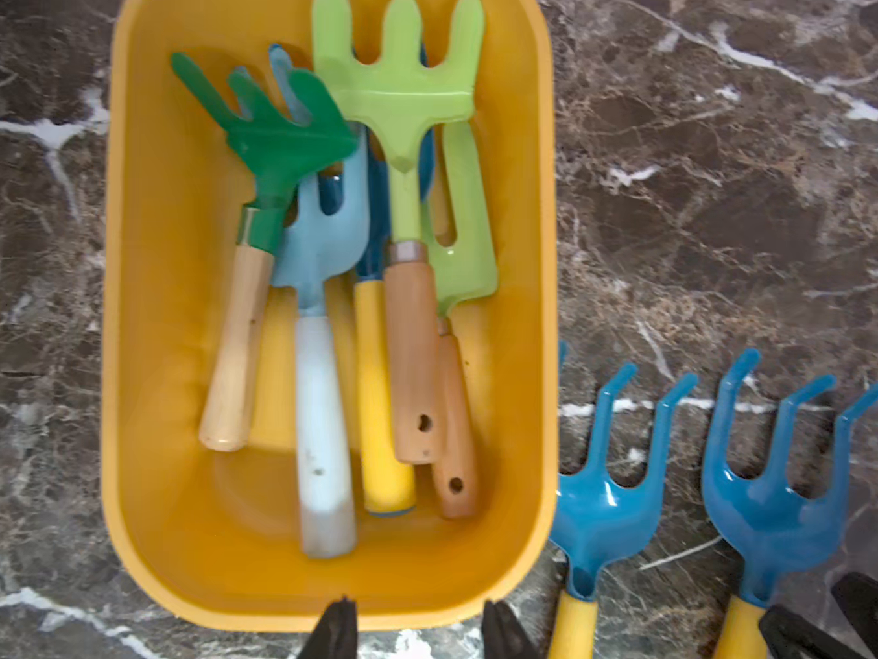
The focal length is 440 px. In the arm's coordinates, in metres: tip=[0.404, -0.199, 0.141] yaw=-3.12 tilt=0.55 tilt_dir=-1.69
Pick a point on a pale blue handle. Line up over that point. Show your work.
Pale blue handle: pixel (326, 495)
Where the gripper would land: (402, 513)
Gap right in the picture: about -0.034 m
Gap up in the picture: about 0.010 m
Picture right, in the arm's axes = (cos(yaw), sin(yaw)) = (cos(-3.12), sin(-3.12)) = (-1.000, -0.022)
Picture up, in the arm's axes = (-sin(yaw), cos(yaw)) = (0.022, -1.000)
Move = gap right * picture right + gap up * picture up = -0.034 * (-1.000, -0.022) + 0.010 * (0.022, -1.000) = (0.034, -0.009) m
Target = tip + move = (0.404, -0.199) + (0.034, -0.009) = (0.438, -0.208) m
Length of the move = sqrt(0.034^2 + (-0.009)^2) = 0.035 m
Lined up before the move (within 0.02 m)? 0.035 >= 0.02, so no
